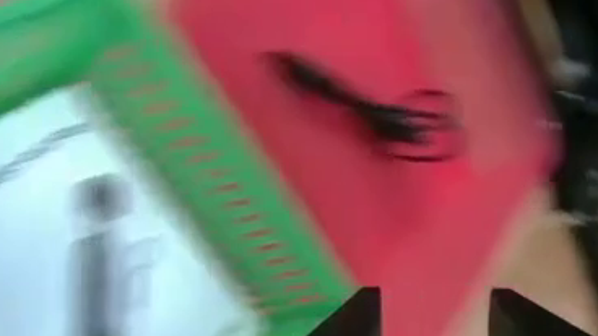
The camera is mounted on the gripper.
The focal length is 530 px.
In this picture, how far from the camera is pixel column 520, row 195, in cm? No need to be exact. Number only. 33
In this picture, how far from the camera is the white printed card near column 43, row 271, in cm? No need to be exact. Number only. 17
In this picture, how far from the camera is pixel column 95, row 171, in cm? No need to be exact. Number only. 19
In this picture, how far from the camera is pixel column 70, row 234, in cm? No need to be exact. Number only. 18
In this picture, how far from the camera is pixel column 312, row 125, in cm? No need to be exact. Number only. 30
